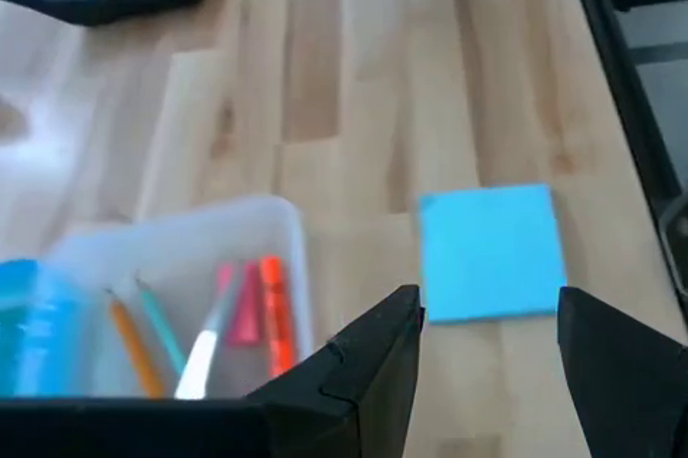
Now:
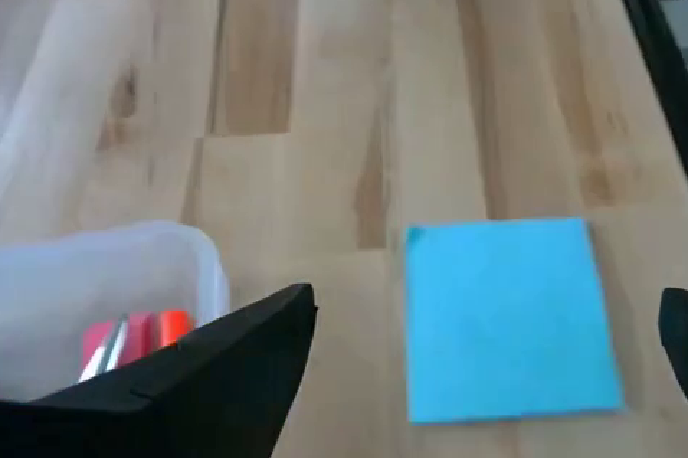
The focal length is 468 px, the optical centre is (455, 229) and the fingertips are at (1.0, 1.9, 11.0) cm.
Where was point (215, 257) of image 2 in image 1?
[296, 220]
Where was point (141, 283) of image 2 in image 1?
[251, 239]
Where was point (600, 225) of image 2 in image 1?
[561, 189]
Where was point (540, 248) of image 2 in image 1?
[515, 206]
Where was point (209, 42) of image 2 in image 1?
[280, 76]
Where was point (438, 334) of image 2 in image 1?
[445, 266]
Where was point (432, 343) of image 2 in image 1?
[441, 272]
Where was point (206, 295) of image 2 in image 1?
[292, 245]
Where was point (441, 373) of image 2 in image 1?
[447, 291]
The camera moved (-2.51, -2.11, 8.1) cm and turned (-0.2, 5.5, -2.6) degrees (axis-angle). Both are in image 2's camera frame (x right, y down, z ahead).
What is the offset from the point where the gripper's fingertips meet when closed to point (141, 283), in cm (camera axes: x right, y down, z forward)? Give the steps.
In image 1: (251, 239)
Lens distortion: small
Corrected for the turn = (251, 239) rotated by (0.2, -5.5, 2.6) degrees = (195, 227)
Shift in y = 227 - 283 = -56 px
Pixels from centre = 227 - 229 = -2 px
Depth = (focal length * move down - pixels from centre * move ahead) / shift = (468 * (-2.11) - (-2) * 8.1) / (-56) = (-987.48 - (-16.2)) / (-56) = -971.28 / (-56) = 17.3 cm
Right of the camera = (x - centre x) * depth / focal length = (141 - 455) * 17.3 / 468 = -11.6 cm
Down from the camera = (y - centre y) * depth / focal length = (283 - 229) * 17.3 / 468 = 2.0 cm
From the fingertips = (right, down, depth) - fingertips = (-11.6, 2.0, 17.3) - (1.0, 1.9, 11.0) = (-12.6, 0.1, 6.3) cm
If I closed now, would that point be between the fingertips? no
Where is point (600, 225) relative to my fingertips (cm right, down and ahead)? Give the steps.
In image 1: (561, 189)
Lens distortion: small
Corrected for the turn = (561, 189) rotated by (0.2, -5.5, 2.6) degrees = (516, 192)
Shift in x = 516 - 600 = -84 px
Pixels from centre = 516 - 455 = 61 px
Depth = (focal length * move right - pixels from centre * move ahead) / shift = (468 * (-2.51) - 61 * 8.1) / (-84) = (-1174.68 - 494.1) / (-84) = -1668.78 / (-84) = 19.9 cm
Right of the camera = (x - centre x) * depth / focal length = (600 - 455) * 19.9 / 468 = 6.2 cm
Down from the camera = (y - centre y) * depth / focal length = (225 - 229) * 19.9 / 468 = -0.2 cm
From the fingertips = (right, down, depth) - fingertips = (6.2, -0.2, 19.9) - (1.0, 1.9, 11.0) = (5.2, -2.1, 8.9) cm
If I closed now, would that point be between the fingertips? no
